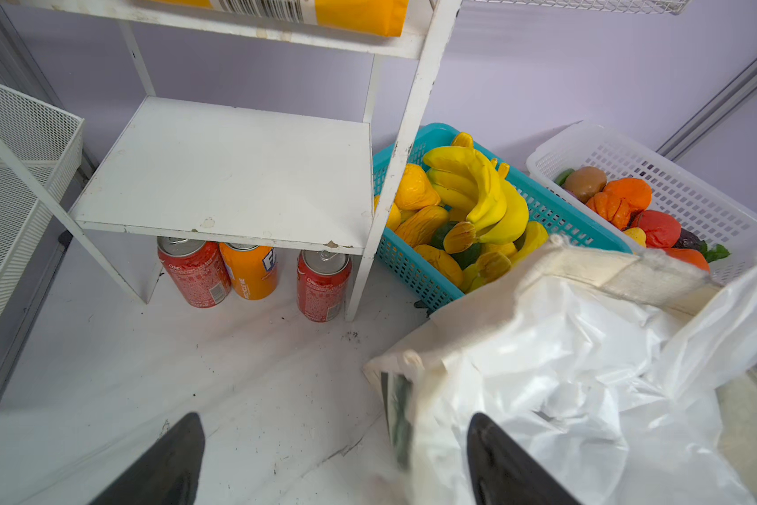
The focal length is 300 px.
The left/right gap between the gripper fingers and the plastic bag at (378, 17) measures 2.0 cm to the right.
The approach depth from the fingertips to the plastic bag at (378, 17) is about 10.4 cm.
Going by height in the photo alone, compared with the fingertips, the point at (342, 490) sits lower.
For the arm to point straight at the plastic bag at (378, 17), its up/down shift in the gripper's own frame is 11.9 cm up.
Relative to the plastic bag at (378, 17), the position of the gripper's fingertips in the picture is lower.
